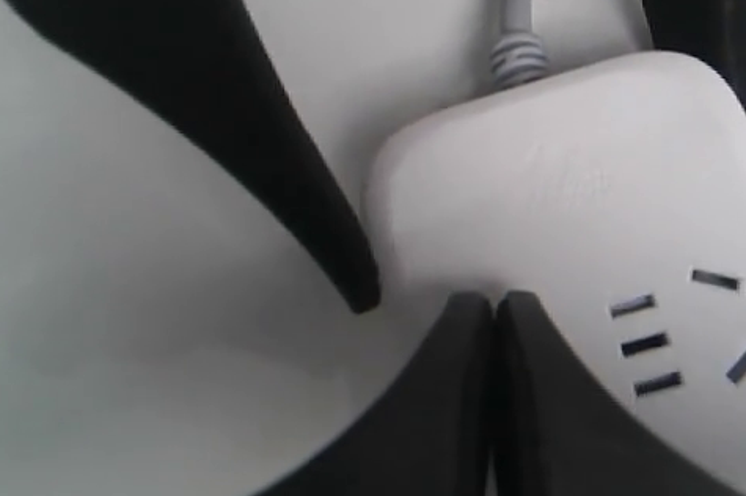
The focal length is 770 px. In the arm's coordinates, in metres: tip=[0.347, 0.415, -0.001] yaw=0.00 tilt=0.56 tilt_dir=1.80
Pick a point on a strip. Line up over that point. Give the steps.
Strip: pixel (611, 178)
Where the gripper would land: (499, 388)
Offset right in the picture ≈ 0.019 m
Offset up in the picture ≈ 0.034 m
Picture right, in the arm's axes = (cos(yaw), sin(yaw)) = (cos(0.00), sin(0.00)) = (1.000, 0.000)
Picture up, in the arm's axes = (-sin(yaw), cos(yaw)) = (0.000, 1.000)
Move = offset right × picture right + offset up × picture up = 0.019 × (1.000, 0.000) + 0.034 × (0.000, 1.000) = (0.019, 0.034) m
Goal = tip + move = (0.347, 0.415) + (0.019, 0.034) = (0.366, 0.449) m
Distance to move = √(0.019² + 0.034²) = 0.039 m
Lined up already (within 0.02 m)? 0.039 ≥ 0.02, so no
